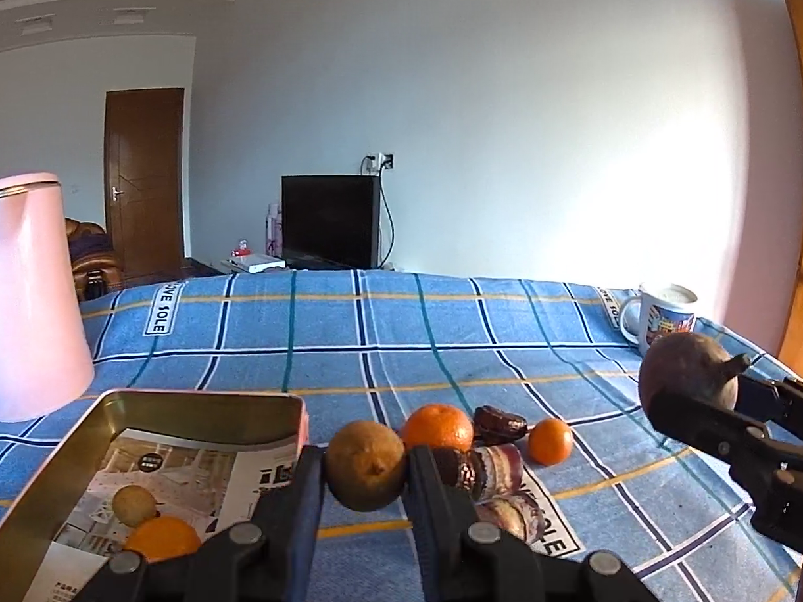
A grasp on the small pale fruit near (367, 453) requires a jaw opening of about 22 mm.
